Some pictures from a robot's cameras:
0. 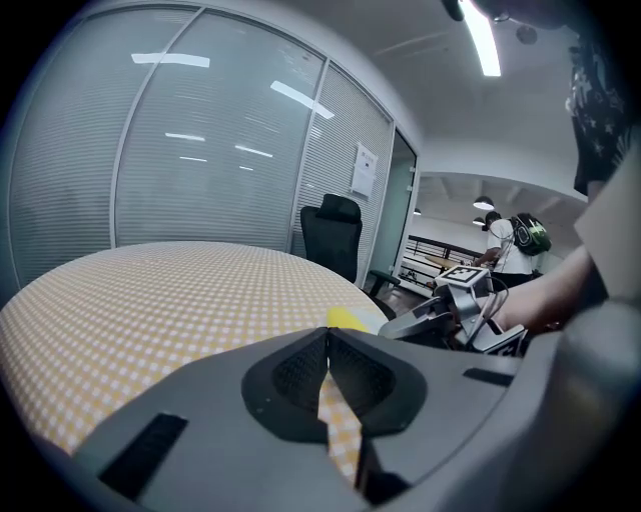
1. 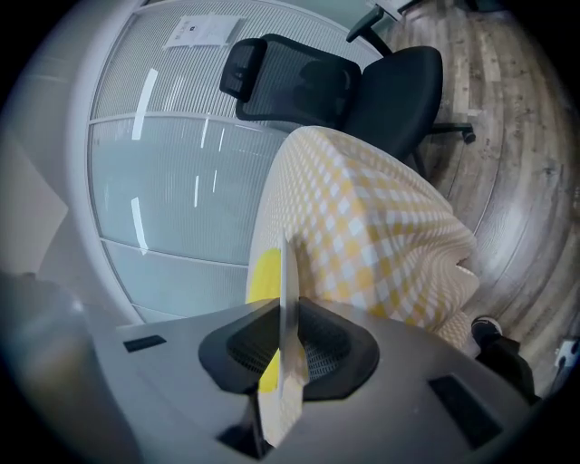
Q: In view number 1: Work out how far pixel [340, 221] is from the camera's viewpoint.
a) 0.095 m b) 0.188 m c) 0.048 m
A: a
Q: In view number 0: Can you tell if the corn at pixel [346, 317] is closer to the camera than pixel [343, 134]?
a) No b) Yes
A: b
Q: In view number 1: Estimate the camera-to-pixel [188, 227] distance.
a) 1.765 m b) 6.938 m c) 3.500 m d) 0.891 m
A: d
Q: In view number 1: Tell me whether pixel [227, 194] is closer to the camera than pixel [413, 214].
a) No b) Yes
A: a
